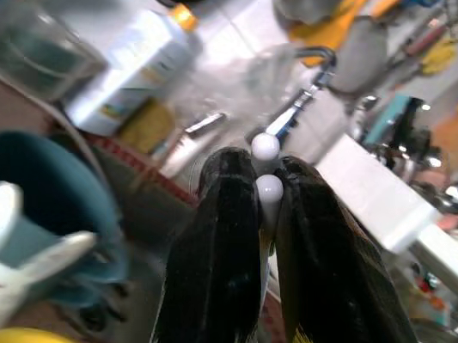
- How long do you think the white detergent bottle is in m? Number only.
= 0.227
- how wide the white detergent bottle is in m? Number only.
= 0.088
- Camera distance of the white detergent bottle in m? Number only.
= 0.468
